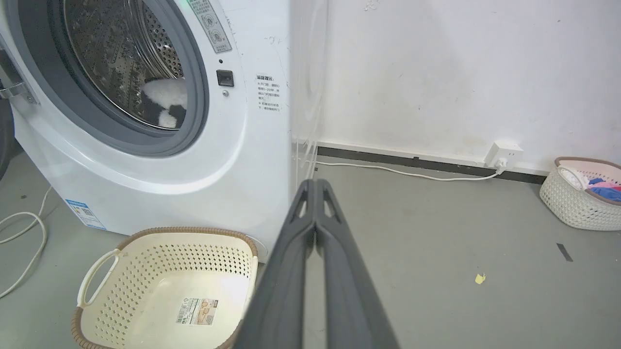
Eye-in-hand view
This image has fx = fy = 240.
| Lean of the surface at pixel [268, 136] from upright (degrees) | 4 degrees |
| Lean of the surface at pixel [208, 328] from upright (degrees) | 89 degrees |
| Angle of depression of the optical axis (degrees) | 41 degrees |
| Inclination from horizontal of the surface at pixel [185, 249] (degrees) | 82 degrees |
